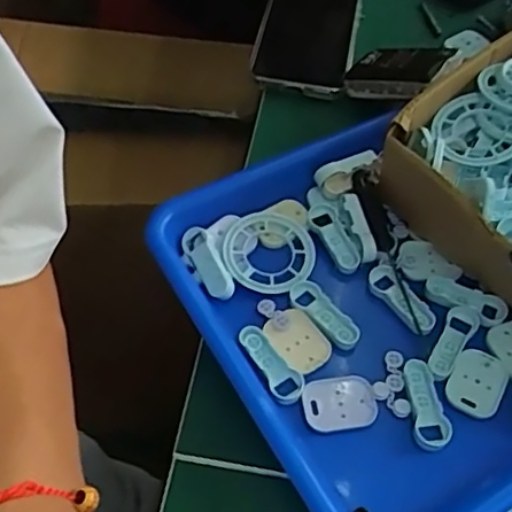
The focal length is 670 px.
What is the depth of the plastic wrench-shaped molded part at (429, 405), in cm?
36.9
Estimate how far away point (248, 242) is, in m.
0.42
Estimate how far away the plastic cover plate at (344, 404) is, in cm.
37.3
